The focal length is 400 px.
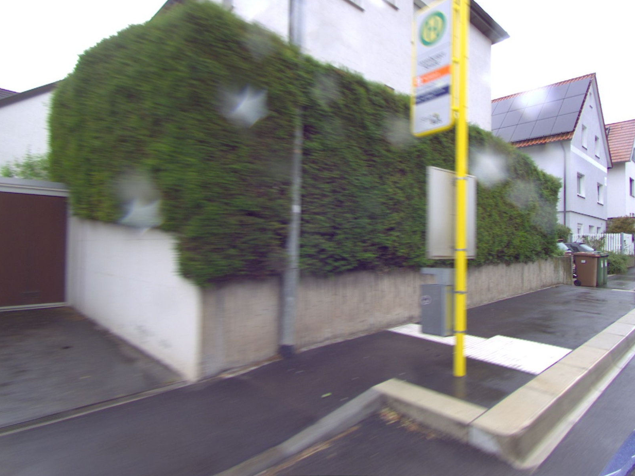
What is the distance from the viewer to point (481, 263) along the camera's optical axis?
7715mm

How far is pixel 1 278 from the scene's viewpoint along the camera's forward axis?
7.27 metres

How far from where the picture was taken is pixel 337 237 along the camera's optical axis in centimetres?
483

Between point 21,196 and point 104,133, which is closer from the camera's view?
point 104,133

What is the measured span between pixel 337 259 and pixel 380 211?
0.86 m

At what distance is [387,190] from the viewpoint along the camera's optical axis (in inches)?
211

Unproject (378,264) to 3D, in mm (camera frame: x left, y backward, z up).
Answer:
(-861, -5548, -358)

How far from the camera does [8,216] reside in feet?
24.2

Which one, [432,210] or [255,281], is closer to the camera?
[432,210]

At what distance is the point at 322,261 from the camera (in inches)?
187

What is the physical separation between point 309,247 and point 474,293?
4.42m

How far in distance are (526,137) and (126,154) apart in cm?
2159

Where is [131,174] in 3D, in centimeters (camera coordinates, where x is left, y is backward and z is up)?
(216, -466, 70)

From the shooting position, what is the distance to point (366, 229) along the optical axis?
16.8 feet

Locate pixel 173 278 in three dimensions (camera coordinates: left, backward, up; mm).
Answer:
(1531, -4275, -420)

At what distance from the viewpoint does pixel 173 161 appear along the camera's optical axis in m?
3.83

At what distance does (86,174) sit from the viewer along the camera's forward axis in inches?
246

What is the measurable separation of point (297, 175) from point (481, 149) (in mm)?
4127

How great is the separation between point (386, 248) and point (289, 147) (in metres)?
2.07

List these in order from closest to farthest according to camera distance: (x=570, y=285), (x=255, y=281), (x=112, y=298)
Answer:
1. (x=255, y=281)
2. (x=112, y=298)
3. (x=570, y=285)

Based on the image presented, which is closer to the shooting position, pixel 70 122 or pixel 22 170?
pixel 70 122

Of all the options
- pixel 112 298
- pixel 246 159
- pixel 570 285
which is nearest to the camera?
pixel 246 159

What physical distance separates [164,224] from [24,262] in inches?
201
